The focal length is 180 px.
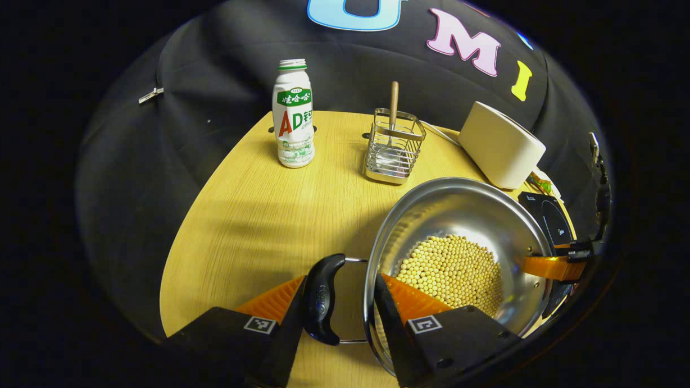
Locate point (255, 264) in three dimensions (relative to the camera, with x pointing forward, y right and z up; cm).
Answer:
(16.8, -10.0, -8.8)

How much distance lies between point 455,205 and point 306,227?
0.193 meters

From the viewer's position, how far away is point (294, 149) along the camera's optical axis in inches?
10.54

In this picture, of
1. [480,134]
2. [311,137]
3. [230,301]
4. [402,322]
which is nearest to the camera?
[402,322]

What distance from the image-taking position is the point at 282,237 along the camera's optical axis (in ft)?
0.652

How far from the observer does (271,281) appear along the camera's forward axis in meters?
0.158

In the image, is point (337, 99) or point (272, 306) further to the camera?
point (337, 99)

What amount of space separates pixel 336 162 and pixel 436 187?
7.44 inches

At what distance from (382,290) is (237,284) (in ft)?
0.497

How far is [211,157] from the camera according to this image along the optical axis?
550 mm

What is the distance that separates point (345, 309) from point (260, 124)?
1.587 feet

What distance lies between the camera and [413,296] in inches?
3.72

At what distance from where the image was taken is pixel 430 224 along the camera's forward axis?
0.204 metres

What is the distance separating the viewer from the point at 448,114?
0.566 metres

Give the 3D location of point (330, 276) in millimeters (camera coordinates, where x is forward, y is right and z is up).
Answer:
(112, -10, -65)

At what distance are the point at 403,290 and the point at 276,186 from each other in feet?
0.750

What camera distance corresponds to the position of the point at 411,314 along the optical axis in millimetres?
73

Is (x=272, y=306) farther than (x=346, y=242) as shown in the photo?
No

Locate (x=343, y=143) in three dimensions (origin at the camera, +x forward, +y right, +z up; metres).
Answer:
(0.369, -0.003, 0.122)

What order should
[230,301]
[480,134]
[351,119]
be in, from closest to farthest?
[230,301]
[480,134]
[351,119]

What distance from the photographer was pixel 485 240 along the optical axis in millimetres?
202

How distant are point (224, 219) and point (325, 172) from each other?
18.0cm

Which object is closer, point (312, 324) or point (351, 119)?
point (312, 324)
